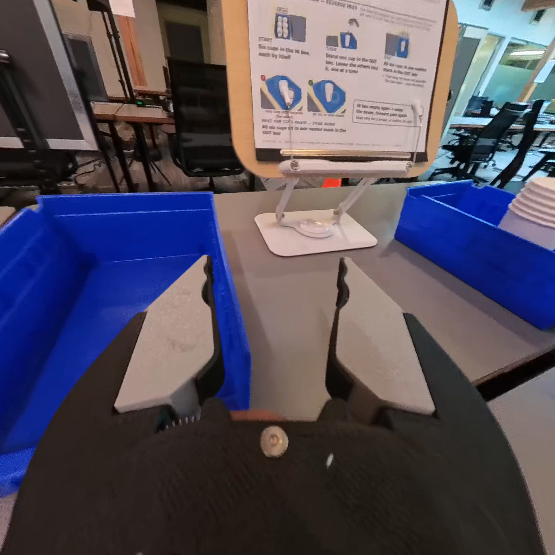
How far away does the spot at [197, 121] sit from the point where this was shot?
roughly 1592 mm
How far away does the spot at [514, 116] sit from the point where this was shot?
roughly 2854 mm
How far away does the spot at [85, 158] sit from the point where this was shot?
roughly 3036 mm
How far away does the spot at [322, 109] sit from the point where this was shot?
roughly 321 mm
